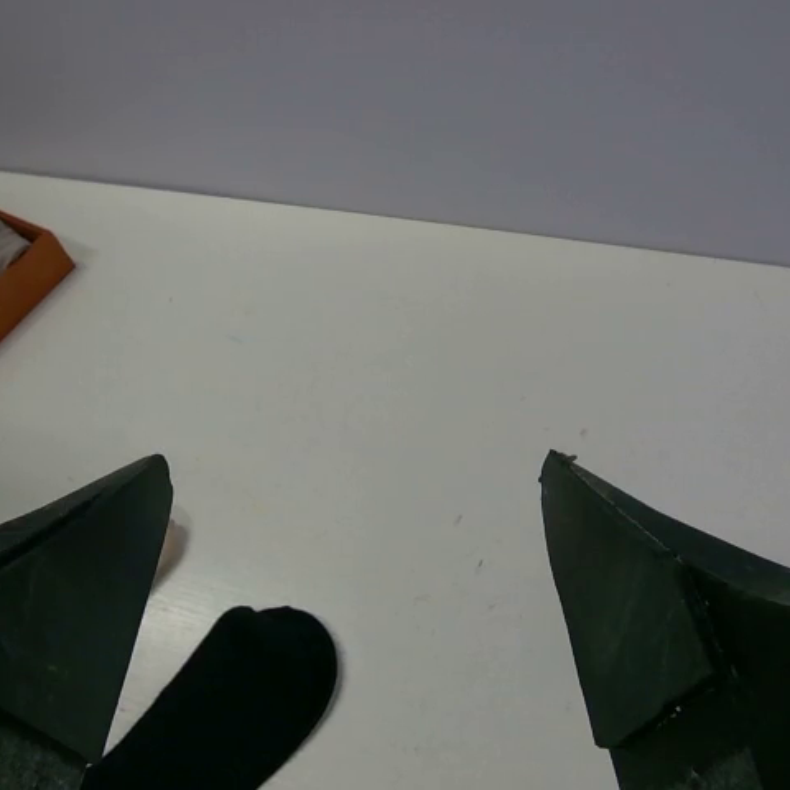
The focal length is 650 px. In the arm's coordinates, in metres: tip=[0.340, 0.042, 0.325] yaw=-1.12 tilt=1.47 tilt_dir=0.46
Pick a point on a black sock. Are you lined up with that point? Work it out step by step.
Black sock: at (250, 695)
Going straight down, the gripper lands at: (430, 699)
Error right in the picture ≈ -0.116 m
Error up in the picture ≈ 0.002 m
Picture right, in the arm's axes = (cos(yaw), sin(yaw)) = (cos(-1.12), sin(-1.12)) = (0.436, -0.900)
Picture up, in the arm's axes = (-sin(yaw), cos(yaw)) = (0.900, 0.436)
Move = error right × picture right + error up × picture up = -0.116 × (0.436, -0.900) + 0.002 × (0.900, 0.436) = (-0.049, 0.105) m
Goal = tip + move = (0.340, 0.042) + (-0.049, 0.105) = (0.291, 0.147) m
Length of the move = √((-0.049)² + 0.105²) = 0.116 m
Lined up (within 0.02 m)? 0.116 ≥ 0.02, so no
